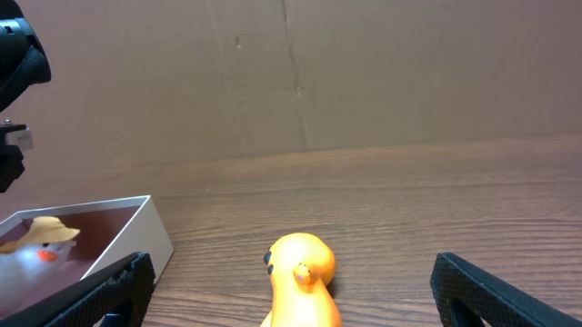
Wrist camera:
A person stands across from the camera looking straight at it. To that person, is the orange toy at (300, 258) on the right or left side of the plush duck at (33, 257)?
left
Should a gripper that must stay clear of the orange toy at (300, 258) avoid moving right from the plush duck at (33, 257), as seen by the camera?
yes
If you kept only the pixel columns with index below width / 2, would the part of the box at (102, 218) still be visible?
yes
